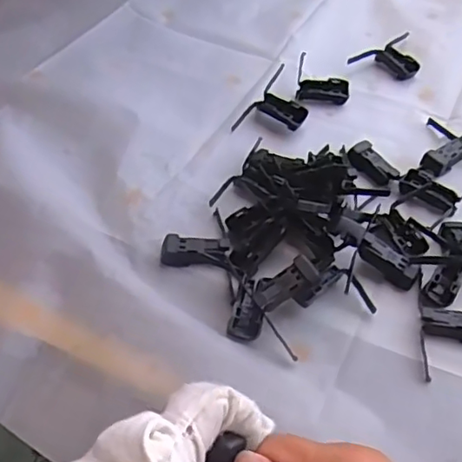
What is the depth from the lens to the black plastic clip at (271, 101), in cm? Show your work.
Edges: (284, 64), (231, 131)
Real size across the line of sight ≈ 7.7 cm
Size in pixels = √((284 - 231)² + (131 - 64)²) = 85 px
Focal length ≈ 570 px
Depth = focal length × real size / size in pixels = 570 × 7.7 / 85 = 51.6 cm
